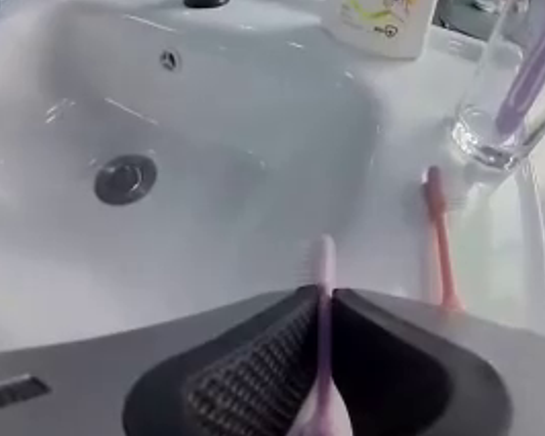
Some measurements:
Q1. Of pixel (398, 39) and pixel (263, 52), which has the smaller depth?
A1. pixel (398, 39)

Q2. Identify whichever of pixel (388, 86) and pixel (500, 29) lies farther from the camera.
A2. pixel (388, 86)

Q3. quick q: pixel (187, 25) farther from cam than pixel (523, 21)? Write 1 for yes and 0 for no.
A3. 1

